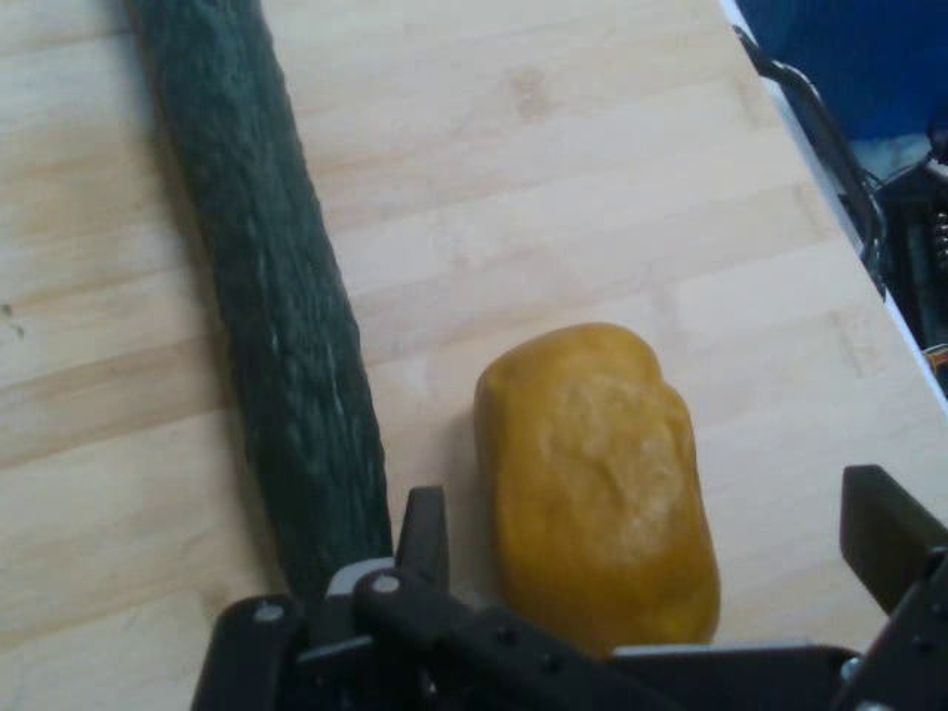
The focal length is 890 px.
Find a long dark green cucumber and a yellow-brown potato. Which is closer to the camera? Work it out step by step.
Long dark green cucumber: pixel (274, 311), depth ≈ 23.9 cm
Yellow-brown potato: pixel (600, 482), depth ≈ 21.7 cm
Compare the depths: 21.7 < 23.9
Answer: yellow-brown potato
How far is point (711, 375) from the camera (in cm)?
28.1
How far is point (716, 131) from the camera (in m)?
0.317
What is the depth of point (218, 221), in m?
0.252
